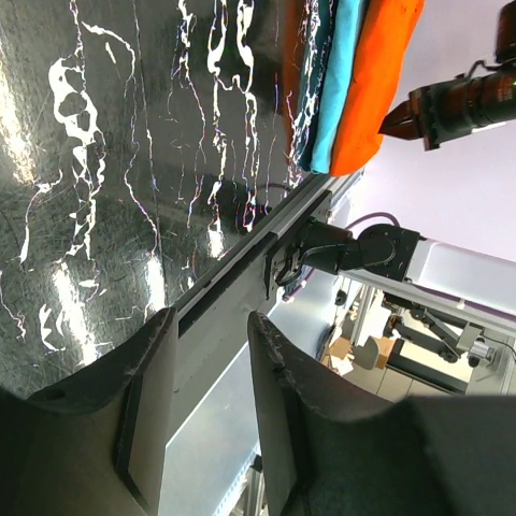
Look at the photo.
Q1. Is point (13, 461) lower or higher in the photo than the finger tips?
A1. Lower.

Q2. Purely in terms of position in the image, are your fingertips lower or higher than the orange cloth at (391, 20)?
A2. Lower.

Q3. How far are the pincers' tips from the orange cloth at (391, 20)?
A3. 43.9 centimeters.

